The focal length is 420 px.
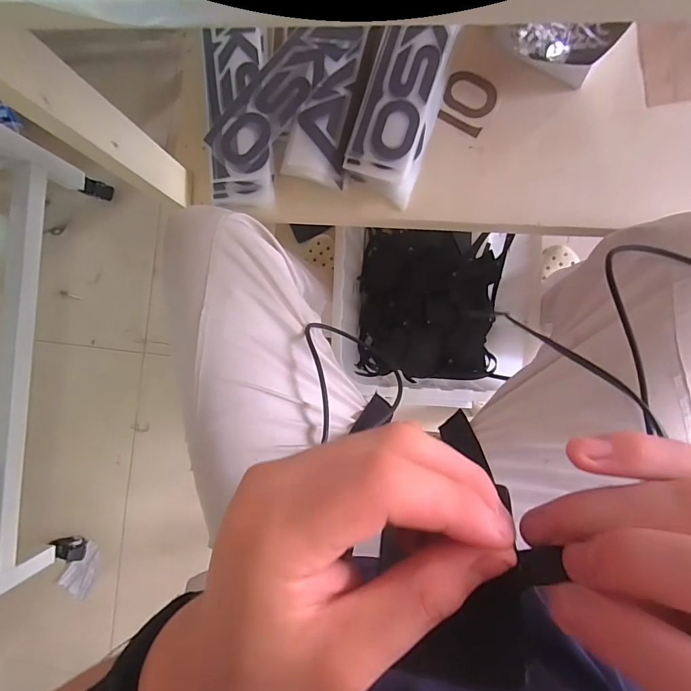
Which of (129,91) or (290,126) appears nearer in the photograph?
(290,126)

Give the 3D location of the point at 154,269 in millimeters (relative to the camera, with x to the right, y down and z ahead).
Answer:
(-463, -185, 1018)

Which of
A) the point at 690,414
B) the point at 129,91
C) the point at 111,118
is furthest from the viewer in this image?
the point at 129,91

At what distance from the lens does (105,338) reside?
101.7 cm

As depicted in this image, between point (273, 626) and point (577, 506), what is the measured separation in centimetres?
10.1

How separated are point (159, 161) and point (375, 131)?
0.836 feet

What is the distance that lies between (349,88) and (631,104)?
33.1cm

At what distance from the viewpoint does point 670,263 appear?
0.370 metres

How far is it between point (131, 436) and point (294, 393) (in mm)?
774

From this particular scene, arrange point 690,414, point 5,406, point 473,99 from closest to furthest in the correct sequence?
1. point 690,414
2. point 473,99
3. point 5,406

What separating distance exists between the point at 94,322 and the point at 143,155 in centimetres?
69.9

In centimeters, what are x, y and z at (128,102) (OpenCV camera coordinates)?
(-49.7, -55.8, 96.3)

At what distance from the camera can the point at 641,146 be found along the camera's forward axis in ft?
1.591

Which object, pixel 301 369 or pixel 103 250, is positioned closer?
pixel 301 369

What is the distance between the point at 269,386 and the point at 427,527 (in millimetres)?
294

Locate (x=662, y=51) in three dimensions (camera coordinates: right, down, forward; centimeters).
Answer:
(36.4, -33.7, 48.2)

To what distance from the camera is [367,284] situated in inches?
34.42

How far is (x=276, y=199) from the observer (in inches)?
21.21

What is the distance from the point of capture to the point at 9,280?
2.659 ft

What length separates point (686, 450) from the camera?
5.11 inches

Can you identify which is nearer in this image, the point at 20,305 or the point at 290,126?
the point at 290,126

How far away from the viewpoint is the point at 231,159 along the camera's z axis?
523mm

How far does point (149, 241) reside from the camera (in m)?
1.009
